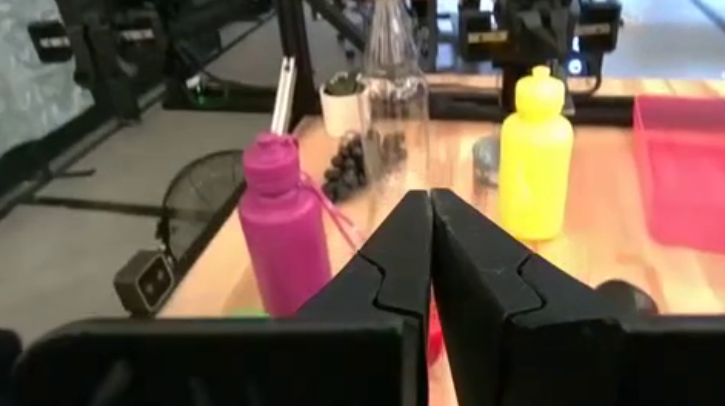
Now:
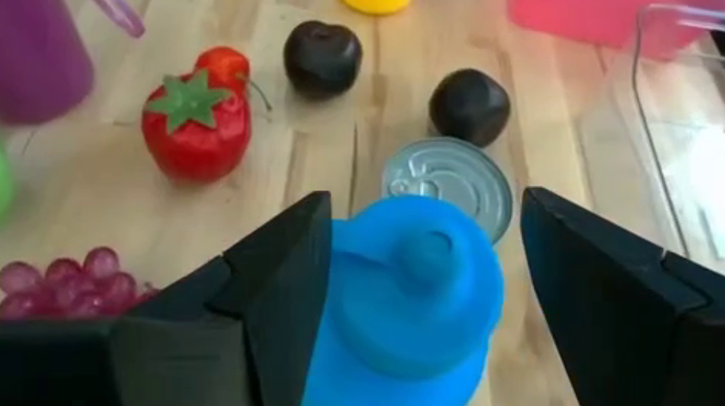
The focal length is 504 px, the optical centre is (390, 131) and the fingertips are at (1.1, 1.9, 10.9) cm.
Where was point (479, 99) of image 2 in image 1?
[627, 302]
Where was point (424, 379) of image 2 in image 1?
out of view
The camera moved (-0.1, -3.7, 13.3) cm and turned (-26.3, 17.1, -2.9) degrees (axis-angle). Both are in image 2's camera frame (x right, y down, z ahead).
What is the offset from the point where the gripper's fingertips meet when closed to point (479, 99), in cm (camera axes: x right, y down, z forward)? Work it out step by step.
Same point in image 1: (627, 302)
Lens distortion: small, but the point shifts too little to triangulate reliably
Depth ≈ 34.1 cm
Right of the camera = (x − centre x) × depth ÷ focal length = (479 − 390) × 34.1 ÷ 504 = 6.0 cm
Down from the camera = (y − centre y) × depth ÷ focal length = (99 − 131) × 34.1 ÷ 504 = -2.2 cm
From the fingertips = (right, down, depth) − fingertips = (6.0, -2.2, 34.1) − (1.1, 1.9, 10.9) = (4.9, -4.1, 23.2) cm
Between the fingers? no
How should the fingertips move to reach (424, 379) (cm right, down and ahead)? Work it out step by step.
Same point in image 1: out of view, so can't triangulate
Depth ≈ 12.2 cm
Right of the camera = (x − centre x) × depth ÷ focal length = (424 − 390) × 12.2 ÷ 504 = 0.8 cm
Down from the camera = (y − centre y) × depth ÷ focal length = (379 − 131) × 12.2 ÷ 504 = 6.0 cm
From the fingertips = (right, down, depth) − fingertips = (0.8, 6.0, 12.2) − (1.1, 1.9, 10.9) = (-0.3, 4.1, 1.3) cm
Between the fingers? no
